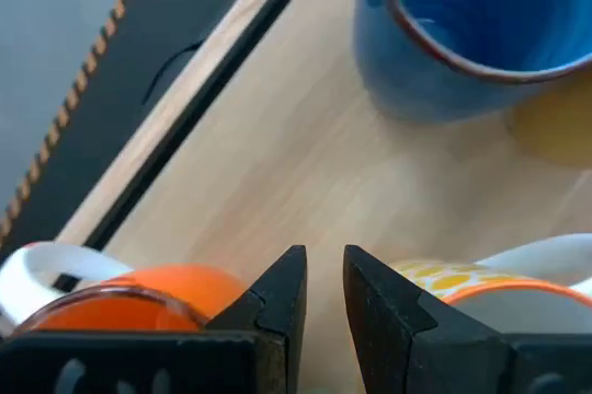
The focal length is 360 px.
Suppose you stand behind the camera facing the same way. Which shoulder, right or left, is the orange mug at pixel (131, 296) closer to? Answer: Left.
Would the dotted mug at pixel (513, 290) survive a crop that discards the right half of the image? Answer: No.
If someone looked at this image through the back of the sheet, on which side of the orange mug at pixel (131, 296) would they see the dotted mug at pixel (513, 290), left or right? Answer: Left.
